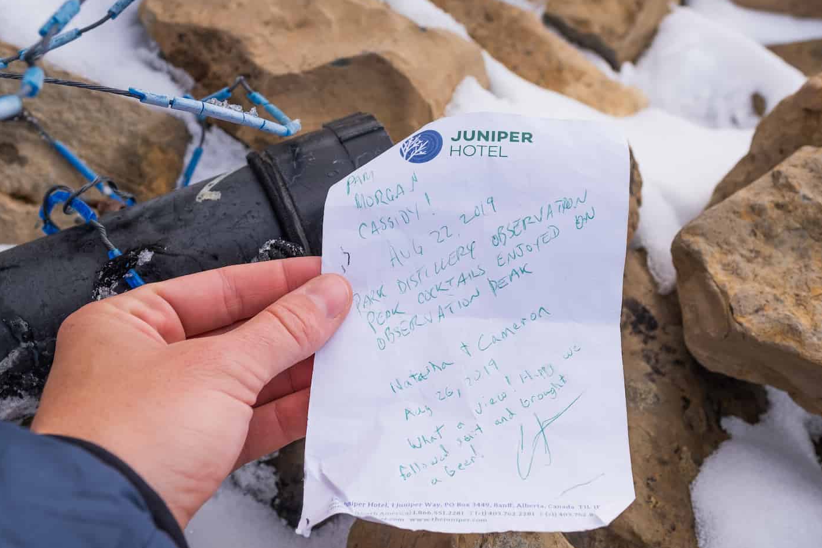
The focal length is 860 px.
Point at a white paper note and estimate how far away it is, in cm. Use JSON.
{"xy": [477, 331], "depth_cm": 35.3}
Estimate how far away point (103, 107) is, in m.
0.476
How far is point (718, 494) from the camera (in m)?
0.415
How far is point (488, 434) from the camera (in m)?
0.344
